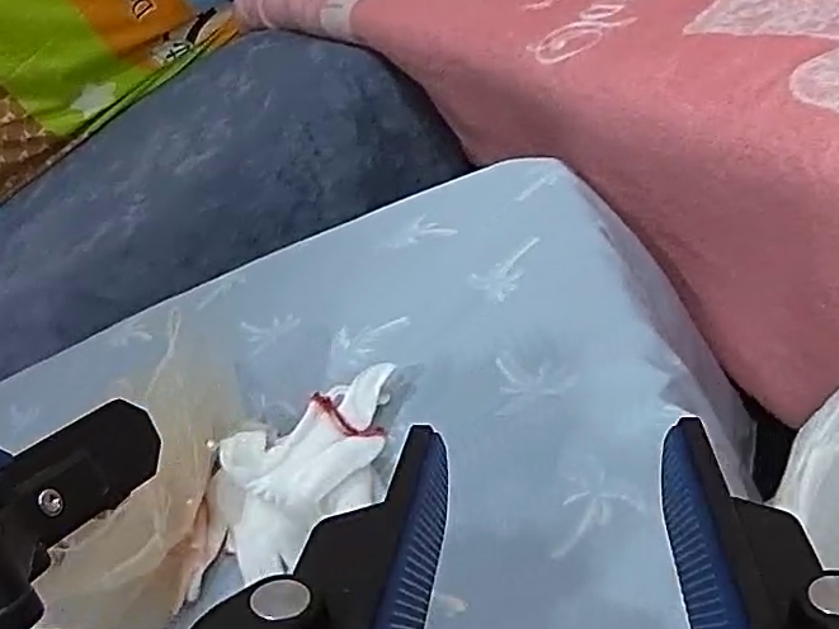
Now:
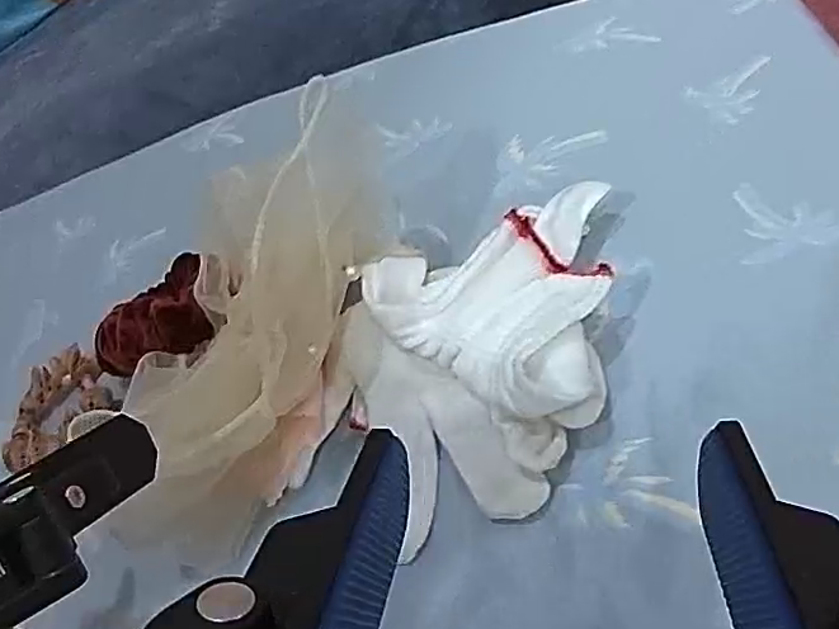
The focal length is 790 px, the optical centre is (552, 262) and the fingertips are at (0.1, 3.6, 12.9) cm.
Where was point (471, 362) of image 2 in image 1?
[293, 503]
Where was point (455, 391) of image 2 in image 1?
[288, 524]
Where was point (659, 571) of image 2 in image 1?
out of view
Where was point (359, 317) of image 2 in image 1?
[222, 476]
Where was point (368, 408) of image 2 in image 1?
[236, 540]
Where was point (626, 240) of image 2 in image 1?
[418, 402]
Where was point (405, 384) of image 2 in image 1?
[259, 522]
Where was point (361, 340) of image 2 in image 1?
[226, 492]
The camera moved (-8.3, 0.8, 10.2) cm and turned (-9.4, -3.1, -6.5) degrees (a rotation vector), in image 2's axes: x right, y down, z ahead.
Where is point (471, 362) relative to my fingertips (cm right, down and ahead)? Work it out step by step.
Same point in image 1: (293, 503)
Lens distortion: too large to triangulate
Estimated depth: about 26.2 cm
Right of the camera = (x - centre x) * depth / focal length = (471 - 552) * 26.2 / 790 = -2.7 cm
Down from the camera = (y - centre y) * depth / focal length = (362 - 262) * 26.2 / 790 = 3.3 cm
From the fingertips = (right, down, depth) - fingertips = (-2.7, 3.3, 26.2) - (0.1, 3.6, 12.9) = (-2.8, -0.3, 13.3) cm
Between the fingers? no
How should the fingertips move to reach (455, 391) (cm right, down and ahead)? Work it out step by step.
Same point in image 1: (288, 524)
Lens distortion: too large to triangulate
Estimated depth: about 27.7 cm
Right of the camera = (x - centre x) * depth / focal length = (455 - 552) * 27.7 / 790 = -3.4 cm
Down from the camera = (y - centre y) * depth / focal length = (391 - 262) * 27.7 / 790 = 4.5 cm
From the fingertips = (right, down, depth) - fingertips = (-3.4, 4.5, 27.7) - (0.1, 3.6, 12.9) = (-3.5, 0.9, 14.8) cm
Between the fingers? no
